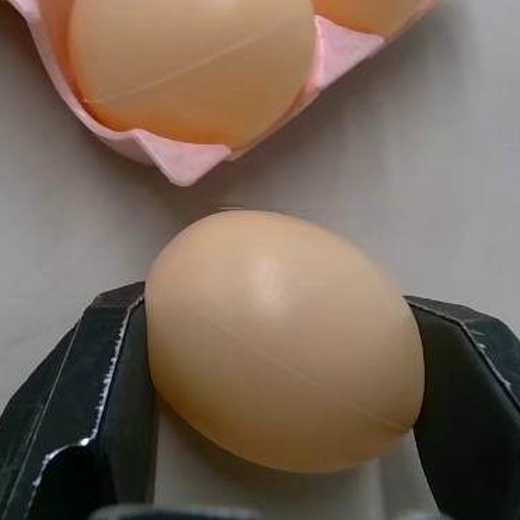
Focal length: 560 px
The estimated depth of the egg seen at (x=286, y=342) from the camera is 3 in.
